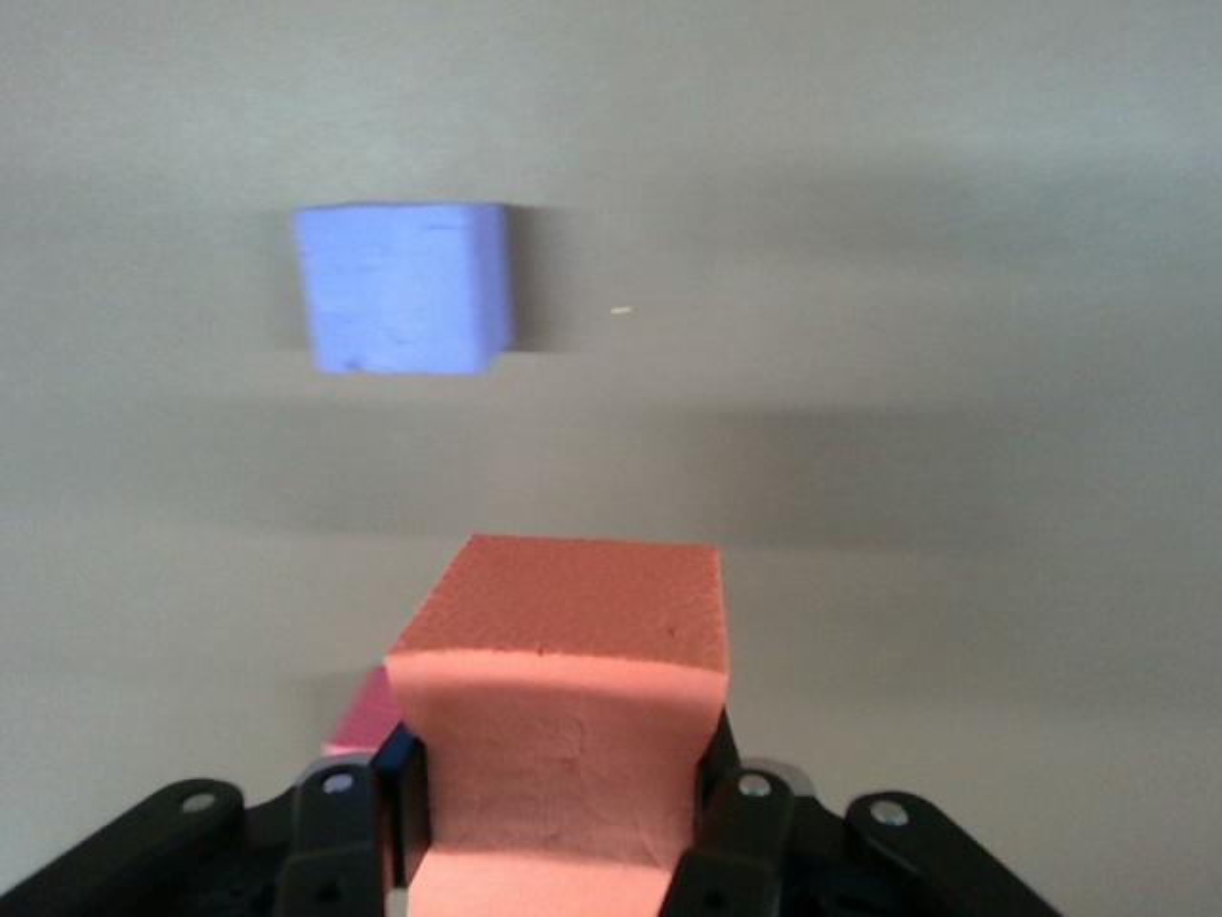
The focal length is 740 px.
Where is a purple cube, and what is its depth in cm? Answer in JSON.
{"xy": [405, 289], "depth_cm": 25.6}
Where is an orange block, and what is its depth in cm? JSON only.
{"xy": [566, 696], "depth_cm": 12.9}
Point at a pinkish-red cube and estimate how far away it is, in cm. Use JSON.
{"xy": [365, 723], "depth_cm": 35.3}
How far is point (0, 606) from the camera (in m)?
0.387
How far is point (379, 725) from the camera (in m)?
0.353
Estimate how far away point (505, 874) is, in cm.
14.0
